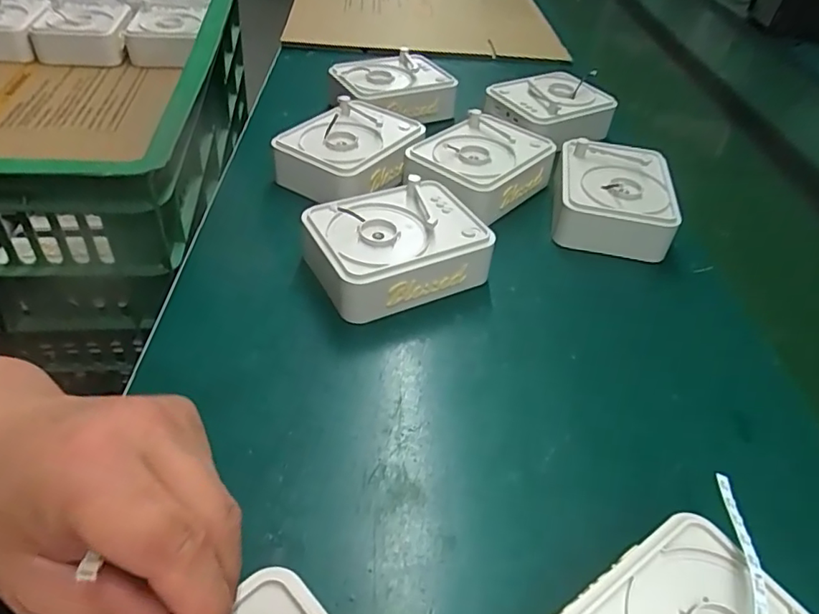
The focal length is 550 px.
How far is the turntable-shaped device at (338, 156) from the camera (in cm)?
52.5
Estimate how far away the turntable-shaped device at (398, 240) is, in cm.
43.0
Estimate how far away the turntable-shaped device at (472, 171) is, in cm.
52.2
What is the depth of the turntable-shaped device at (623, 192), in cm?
50.6
